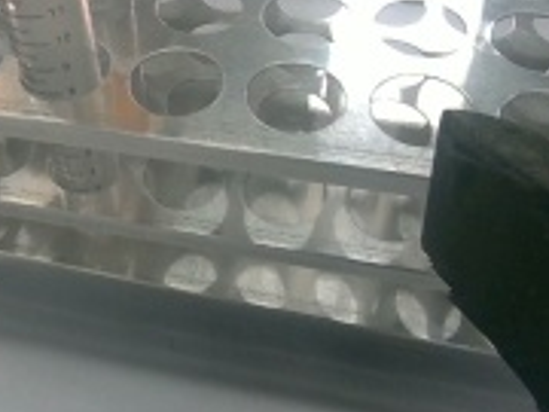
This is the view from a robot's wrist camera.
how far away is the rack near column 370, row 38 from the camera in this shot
141 millimeters or so.
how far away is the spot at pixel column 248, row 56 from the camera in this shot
136 millimeters or so.
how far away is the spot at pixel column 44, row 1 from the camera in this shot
111 millimeters or so.
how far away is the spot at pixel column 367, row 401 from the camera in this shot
172 millimeters or so.
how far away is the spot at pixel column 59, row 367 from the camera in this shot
168 millimeters or so.
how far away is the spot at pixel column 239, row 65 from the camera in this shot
134 millimeters or so.
